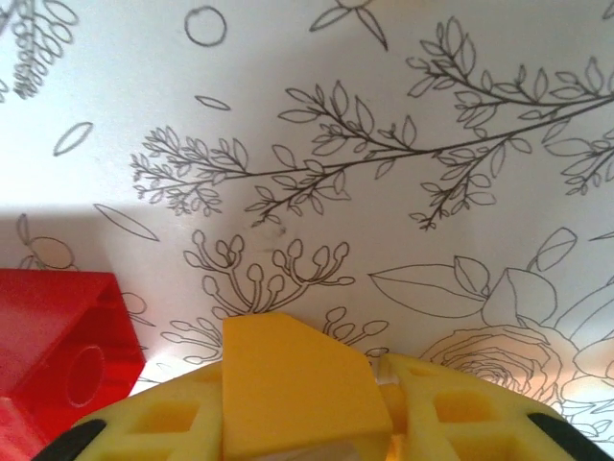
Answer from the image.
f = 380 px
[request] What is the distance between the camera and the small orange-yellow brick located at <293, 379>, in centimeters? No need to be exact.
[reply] 7
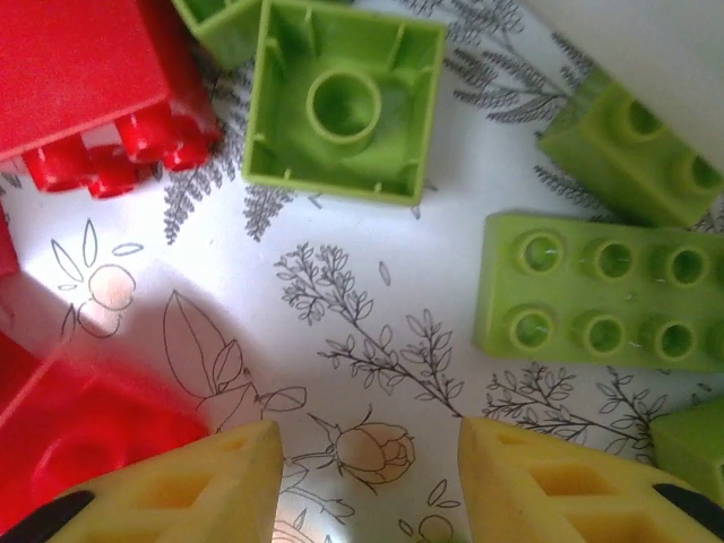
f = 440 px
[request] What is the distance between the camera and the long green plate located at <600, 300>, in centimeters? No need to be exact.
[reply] 10
